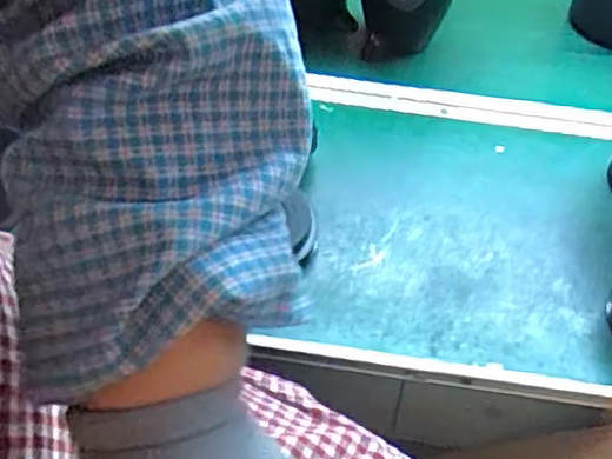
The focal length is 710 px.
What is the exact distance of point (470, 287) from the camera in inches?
24.54

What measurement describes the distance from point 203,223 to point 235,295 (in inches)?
0.96

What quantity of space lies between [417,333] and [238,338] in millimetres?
373

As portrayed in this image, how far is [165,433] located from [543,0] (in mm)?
959

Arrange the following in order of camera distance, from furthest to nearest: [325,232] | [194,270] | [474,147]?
1. [474,147]
2. [325,232]
3. [194,270]

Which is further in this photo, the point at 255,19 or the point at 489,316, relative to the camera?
the point at 489,316

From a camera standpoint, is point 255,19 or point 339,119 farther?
point 339,119

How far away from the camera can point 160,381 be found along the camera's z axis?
224mm

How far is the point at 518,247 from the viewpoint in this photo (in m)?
0.658

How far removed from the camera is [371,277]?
2.057 feet

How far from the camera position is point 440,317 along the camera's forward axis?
0.597m

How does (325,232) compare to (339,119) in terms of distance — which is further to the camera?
(339,119)

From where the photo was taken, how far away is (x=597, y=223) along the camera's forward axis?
68.9cm

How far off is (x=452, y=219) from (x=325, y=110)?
7.44 inches

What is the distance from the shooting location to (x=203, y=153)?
234 millimetres

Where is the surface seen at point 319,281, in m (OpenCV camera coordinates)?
(0.012, 0.046, 0.630)

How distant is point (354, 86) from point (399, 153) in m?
0.115

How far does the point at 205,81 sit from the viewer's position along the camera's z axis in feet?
0.744

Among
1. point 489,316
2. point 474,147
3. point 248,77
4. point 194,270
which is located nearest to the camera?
point 194,270

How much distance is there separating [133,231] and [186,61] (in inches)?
2.06

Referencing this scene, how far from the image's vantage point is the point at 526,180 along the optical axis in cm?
73.4

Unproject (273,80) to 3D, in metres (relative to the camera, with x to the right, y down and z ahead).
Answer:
(-0.011, -0.049, 0.236)

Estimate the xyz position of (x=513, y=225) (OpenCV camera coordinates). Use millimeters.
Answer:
(203, -4, 686)
